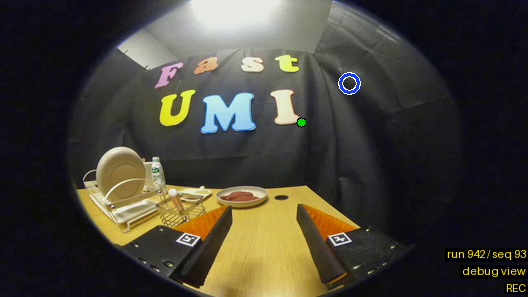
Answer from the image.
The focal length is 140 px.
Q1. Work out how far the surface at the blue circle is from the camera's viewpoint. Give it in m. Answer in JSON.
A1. {"result_m": 0.628}

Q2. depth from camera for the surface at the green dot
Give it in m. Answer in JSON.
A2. {"result_m": 0.816}

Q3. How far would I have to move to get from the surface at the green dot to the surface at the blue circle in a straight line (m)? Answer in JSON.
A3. {"result_m": 0.452}

